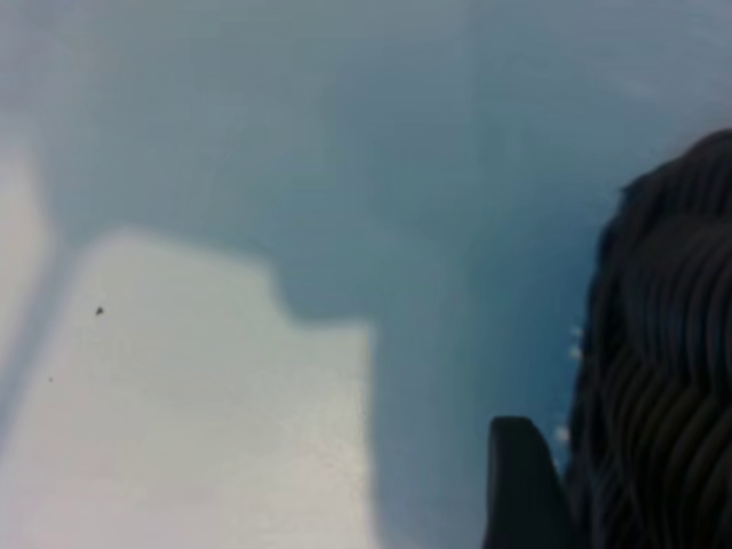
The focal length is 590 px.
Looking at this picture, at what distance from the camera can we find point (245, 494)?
0.514 ft

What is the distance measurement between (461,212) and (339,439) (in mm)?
68

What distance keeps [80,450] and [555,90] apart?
0.491ft

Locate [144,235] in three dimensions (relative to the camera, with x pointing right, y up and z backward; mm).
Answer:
(-56, 6, -144)

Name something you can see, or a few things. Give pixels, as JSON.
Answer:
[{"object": "wicker", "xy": [663, 379]}]

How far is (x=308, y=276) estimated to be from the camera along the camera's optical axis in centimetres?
14.9

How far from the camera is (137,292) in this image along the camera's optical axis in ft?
0.479

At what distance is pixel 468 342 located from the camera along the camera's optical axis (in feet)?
0.509

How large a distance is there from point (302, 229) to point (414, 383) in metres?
0.050

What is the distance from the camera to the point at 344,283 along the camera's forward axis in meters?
0.150

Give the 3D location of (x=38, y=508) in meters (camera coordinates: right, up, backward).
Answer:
(-0.086, -0.064, -0.152)

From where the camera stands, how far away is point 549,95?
0.485ft

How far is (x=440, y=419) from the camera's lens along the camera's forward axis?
15.7 centimetres

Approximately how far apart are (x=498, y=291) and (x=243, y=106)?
0.079m

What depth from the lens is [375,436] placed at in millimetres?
157
